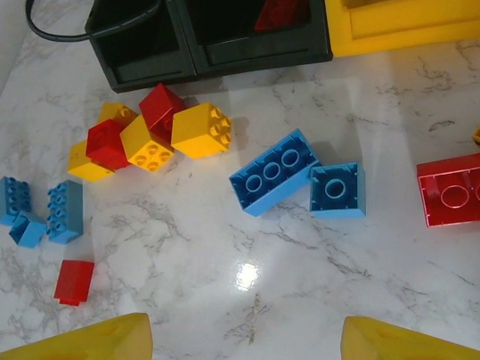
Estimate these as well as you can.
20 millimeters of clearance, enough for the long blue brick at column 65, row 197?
nope
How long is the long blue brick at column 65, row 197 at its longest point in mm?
about 68 millimeters
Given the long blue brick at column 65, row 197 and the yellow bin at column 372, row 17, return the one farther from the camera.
the long blue brick
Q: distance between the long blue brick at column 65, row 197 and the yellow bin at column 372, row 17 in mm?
about 336 millimeters
